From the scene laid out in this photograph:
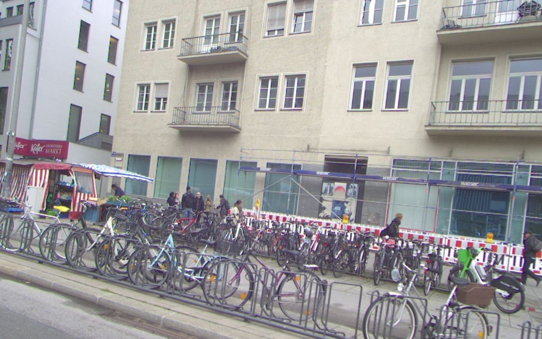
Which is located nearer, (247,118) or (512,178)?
(512,178)

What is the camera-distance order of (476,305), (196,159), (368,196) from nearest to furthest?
1. (476,305)
2. (368,196)
3. (196,159)

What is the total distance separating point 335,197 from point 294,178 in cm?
280

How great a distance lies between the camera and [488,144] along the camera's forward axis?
707 inches

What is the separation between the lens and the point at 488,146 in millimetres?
17953

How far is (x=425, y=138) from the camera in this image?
19.1m

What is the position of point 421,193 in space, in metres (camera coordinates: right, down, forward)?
(6.81, 1.09, 19.57)

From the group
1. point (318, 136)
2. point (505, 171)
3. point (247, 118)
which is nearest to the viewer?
point (505, 171)

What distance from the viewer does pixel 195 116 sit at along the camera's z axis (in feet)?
84.3

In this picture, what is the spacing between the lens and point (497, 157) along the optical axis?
1776 centimetres

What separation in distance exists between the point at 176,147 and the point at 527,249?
742 inches

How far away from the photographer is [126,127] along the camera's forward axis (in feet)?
91.8

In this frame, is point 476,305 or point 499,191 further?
point 499,191

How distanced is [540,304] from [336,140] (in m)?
12.3

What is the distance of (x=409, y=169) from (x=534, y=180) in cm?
463

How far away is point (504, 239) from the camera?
17.0 metres

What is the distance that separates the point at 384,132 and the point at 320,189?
396 cm

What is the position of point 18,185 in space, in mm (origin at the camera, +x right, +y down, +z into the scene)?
(-10592, 609, 17175)

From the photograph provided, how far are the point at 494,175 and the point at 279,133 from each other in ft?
33.2

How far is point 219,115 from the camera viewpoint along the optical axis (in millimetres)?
24889

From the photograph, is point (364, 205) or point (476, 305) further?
point (364, 205)

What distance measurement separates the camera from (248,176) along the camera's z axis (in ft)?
75.9

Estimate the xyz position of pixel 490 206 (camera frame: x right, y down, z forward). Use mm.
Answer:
(8843, 1468, 17468)
